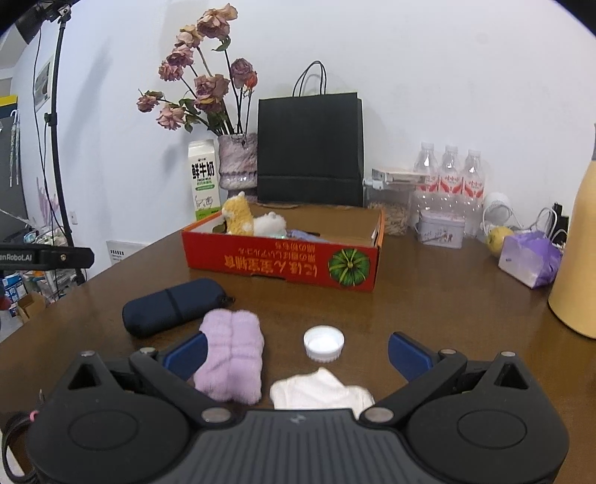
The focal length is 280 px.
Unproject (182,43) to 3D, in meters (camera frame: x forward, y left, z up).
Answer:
(0.444, 0.274, 0.529)

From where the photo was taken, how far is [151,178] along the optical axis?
91.3 cm

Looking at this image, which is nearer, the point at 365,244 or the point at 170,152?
the point at 365,244

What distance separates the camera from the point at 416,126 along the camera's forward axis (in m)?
0.579

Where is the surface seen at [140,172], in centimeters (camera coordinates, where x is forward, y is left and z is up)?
(92.1, 63.0, 38.1)

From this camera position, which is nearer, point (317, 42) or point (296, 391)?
point (296, 391)

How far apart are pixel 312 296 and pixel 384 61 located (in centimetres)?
61.2

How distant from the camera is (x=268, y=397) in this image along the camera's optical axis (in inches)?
8.90

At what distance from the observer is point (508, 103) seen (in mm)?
453

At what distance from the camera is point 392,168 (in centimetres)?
64.6

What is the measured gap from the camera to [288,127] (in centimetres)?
58.9

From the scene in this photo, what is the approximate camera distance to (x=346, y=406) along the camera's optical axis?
0.201 metres

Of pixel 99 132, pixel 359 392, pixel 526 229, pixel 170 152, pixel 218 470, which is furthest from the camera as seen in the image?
pixel 99 132

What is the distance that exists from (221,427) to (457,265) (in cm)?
51.6

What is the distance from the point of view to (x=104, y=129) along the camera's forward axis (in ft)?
2.956

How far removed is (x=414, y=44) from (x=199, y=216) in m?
0.732

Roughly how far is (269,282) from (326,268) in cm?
9.1

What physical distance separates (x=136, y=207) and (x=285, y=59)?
0.822m

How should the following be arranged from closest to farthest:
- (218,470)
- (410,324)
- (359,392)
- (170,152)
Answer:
(218,470), (359,392), (410,324), (170,152)

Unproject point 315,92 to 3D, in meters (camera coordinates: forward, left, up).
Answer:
(0.624, -0.044, 0.463)

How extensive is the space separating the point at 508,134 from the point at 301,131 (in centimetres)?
53.3

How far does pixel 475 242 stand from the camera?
57.3 cm

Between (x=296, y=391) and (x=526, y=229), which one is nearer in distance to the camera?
(x=296, y=391)
